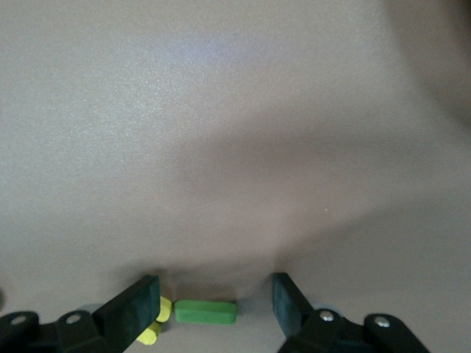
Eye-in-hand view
1. Across and up/down, how far is the yellow letter seen at (165, 310) from where the TCP is pointing? (in cm)
Aiming the tool tip at the yellow letter seen at (165, 310) without moving forward requires 2.7 centimeters left and 0.8 centimeters down.
2. what is distance of the yellow letter seen at (165, 310) to the camera
(in cm)
The camera is separated from the yellow letter seen at (165, 310) by 14.9 centimeters.
